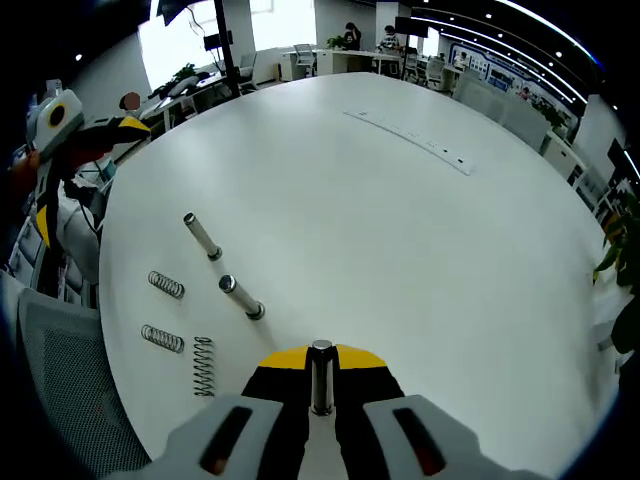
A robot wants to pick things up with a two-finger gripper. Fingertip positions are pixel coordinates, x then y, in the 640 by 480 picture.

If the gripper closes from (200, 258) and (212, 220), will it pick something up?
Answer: Yes

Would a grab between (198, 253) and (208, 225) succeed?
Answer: Yes

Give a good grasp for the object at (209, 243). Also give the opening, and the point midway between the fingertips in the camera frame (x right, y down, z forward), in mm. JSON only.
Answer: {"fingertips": [[198, 253], [208, 225]], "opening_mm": 33, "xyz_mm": [-114, -9, 177]}

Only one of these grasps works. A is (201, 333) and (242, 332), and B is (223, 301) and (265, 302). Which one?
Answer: B

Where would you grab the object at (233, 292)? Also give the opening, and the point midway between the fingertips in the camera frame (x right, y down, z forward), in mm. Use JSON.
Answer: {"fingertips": [[229, 316], [259, 284]], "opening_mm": 34, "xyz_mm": [-58, 39, 144]}

